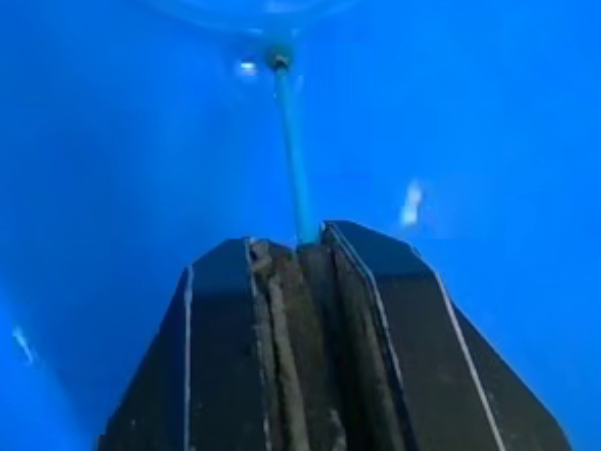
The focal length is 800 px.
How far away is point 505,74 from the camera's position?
0.167 metres

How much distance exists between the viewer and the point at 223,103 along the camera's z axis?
148mm

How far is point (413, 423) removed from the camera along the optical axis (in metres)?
0.061

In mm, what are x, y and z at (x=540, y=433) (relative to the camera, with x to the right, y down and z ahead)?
(18, 16, 63)

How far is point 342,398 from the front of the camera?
6.8 centimetres

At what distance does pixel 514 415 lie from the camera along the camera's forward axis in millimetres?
64

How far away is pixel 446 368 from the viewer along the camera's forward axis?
0.217ft

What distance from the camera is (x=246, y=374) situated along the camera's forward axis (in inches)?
2.56

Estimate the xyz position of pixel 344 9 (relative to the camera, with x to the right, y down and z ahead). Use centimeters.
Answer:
(0.9, -4.3, 15.9)

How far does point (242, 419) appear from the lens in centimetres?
6.1

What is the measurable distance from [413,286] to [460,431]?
0.053ft

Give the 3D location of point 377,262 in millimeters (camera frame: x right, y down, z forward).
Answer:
(7, 3, 77)

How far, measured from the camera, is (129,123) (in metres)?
0.143
